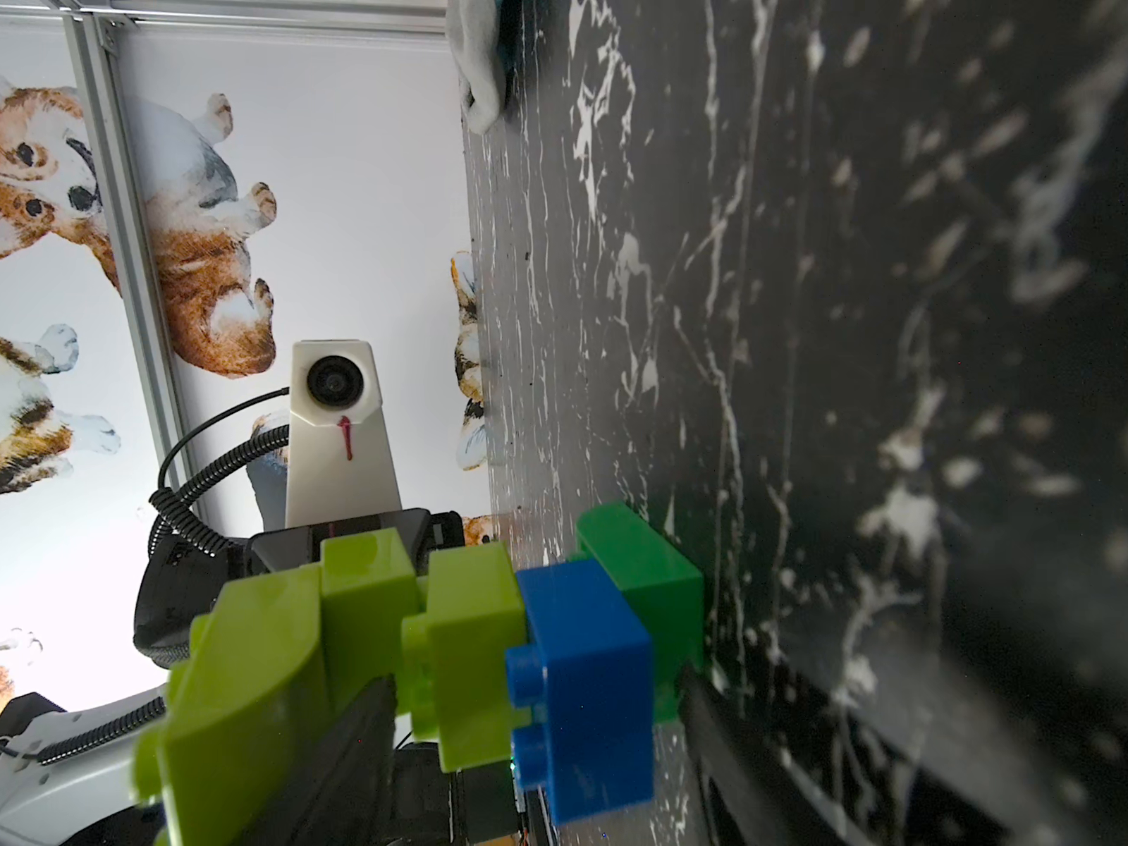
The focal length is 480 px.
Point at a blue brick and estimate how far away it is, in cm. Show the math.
Pixel: (581, 674)
Endpoints: (511, 697), (652, 685)
Size in pixels = √((652 - 511)² + (697 - 685)²) = 142 px
True size ≈ 2.4 cm
Depth = focal length · true size / size in pixels = 480 · 2.4 / 142 = 8.1 cm
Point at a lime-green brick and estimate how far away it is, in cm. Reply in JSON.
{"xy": [473, 621], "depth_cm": 9.1}
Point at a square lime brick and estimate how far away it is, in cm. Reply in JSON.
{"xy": [370, 591], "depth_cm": 9.8}
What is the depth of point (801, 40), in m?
0.062
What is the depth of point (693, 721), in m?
0.089
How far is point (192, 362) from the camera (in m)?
0.635
